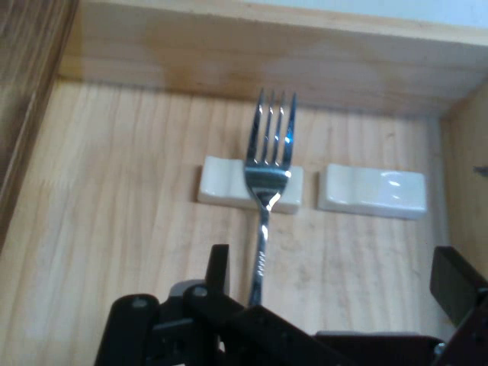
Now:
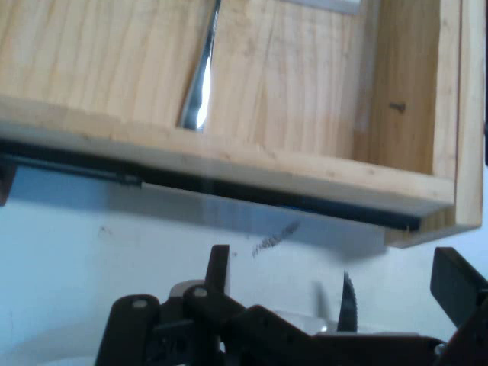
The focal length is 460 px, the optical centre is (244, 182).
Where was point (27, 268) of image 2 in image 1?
out of view
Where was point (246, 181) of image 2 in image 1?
out of view
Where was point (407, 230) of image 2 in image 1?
out of view
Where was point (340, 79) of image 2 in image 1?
[415, 307]
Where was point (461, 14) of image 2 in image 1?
out of view
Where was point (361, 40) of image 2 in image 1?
[431, 251]
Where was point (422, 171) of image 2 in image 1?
out of view
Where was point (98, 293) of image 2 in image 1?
out of view
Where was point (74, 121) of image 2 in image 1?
out of view
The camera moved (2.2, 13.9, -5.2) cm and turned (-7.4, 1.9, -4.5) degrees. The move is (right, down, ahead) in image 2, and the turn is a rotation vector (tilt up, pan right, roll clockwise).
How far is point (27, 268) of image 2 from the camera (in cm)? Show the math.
In image 1: out of view, so can't triangulate
Depth ≈ 32.7 cm
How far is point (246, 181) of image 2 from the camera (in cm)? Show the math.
In image 1: out of view, so can't triangulate
Depth ≈ 28.8 cm
